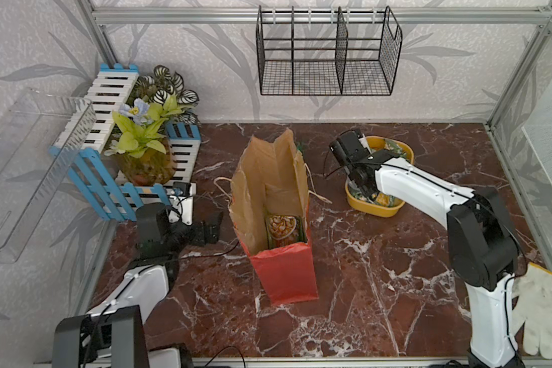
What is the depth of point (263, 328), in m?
0.830
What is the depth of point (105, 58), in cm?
104.0
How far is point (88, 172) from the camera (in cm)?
84.2
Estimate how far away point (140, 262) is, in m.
0.669
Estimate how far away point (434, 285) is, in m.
0.889
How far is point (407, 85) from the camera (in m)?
1.176
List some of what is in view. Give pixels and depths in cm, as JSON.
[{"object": "red paper bag", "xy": [272, 197], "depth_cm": 102.1}, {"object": "green soup packet front", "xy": [283, 230], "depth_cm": 95.9}, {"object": "blue white slatted rack", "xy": [81, 153], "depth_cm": 79.3}, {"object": "black wire basket", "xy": [299, 52], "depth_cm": 108.1}, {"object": "glass vase with plants", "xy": [159, 95], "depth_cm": 90.0}]
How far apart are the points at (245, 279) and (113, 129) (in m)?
0.469
